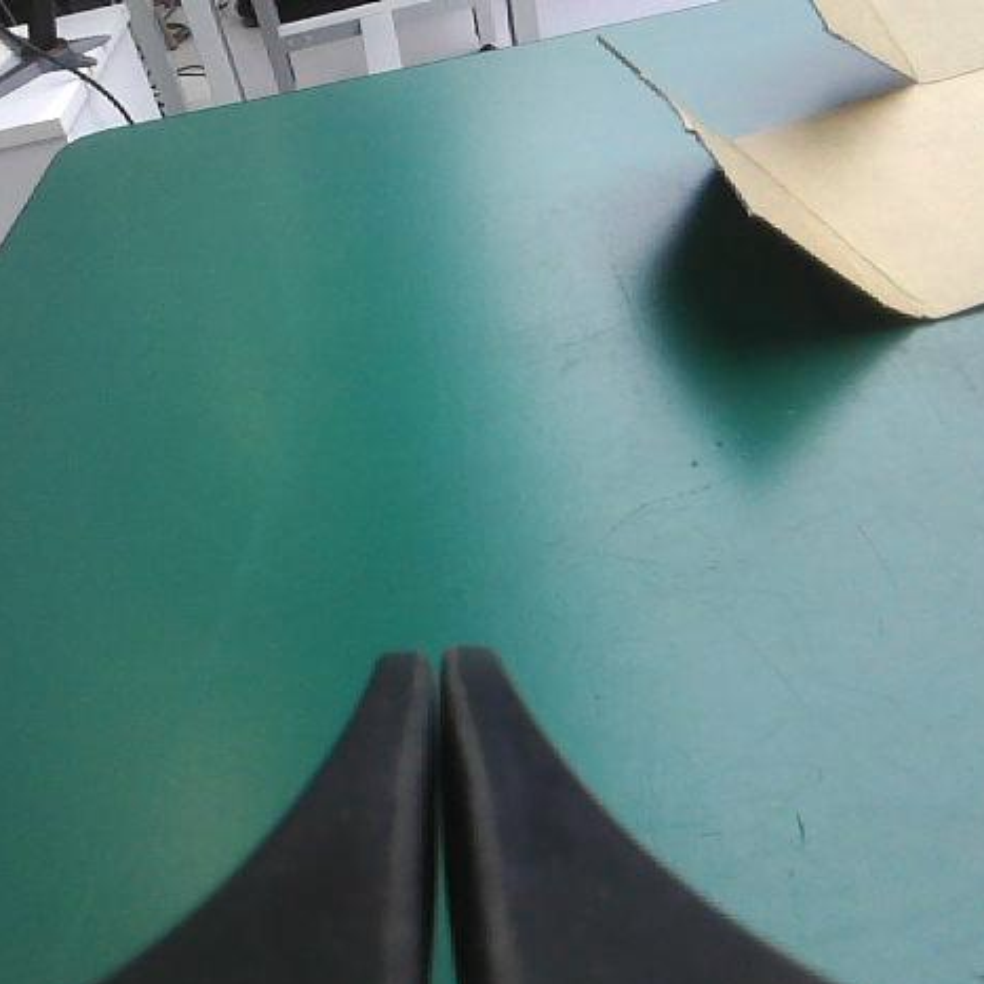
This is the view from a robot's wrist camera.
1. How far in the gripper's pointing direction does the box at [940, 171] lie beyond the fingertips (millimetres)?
381
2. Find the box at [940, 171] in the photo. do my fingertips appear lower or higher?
lower
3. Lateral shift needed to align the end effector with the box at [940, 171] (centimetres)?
23.1 right
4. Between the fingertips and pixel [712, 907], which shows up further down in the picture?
pixel [712, 907]
